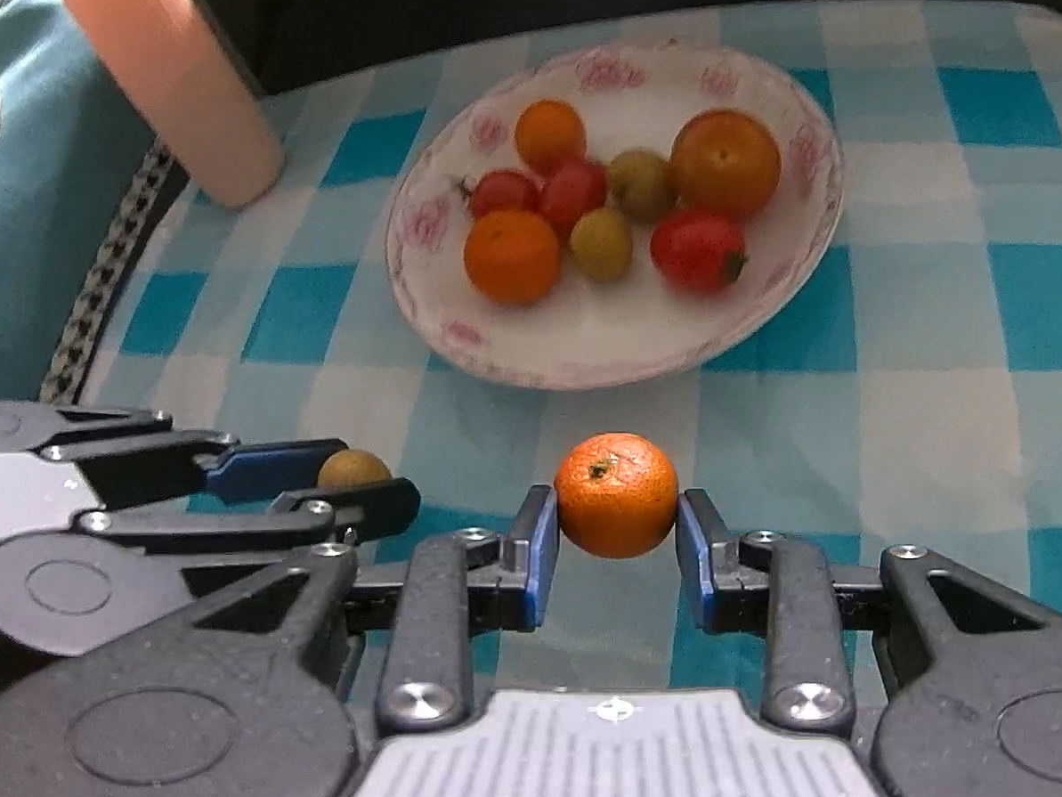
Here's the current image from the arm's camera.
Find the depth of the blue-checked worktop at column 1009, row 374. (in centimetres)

20.3 cm

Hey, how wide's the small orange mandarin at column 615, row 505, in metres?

0.026 m

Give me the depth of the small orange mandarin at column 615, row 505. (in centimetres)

13.5 cm

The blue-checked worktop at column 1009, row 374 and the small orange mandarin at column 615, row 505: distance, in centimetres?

15.6 cm

